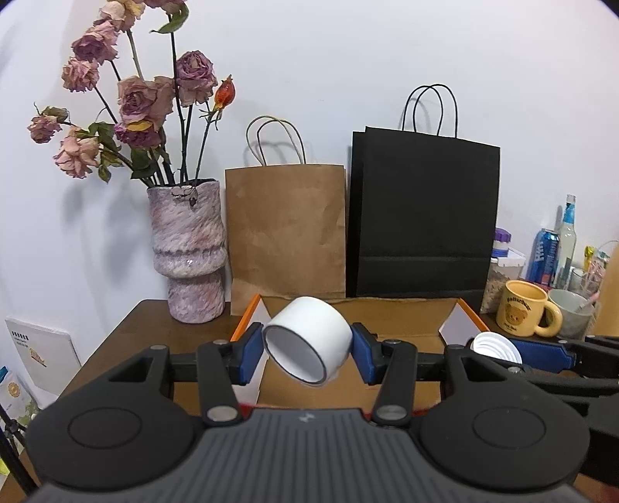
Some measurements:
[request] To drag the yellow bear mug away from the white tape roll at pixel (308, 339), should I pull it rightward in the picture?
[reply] yes
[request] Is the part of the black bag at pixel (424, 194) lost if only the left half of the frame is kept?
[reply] yes
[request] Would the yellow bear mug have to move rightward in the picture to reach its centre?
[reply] no
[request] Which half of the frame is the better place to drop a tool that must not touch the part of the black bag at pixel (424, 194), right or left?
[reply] left
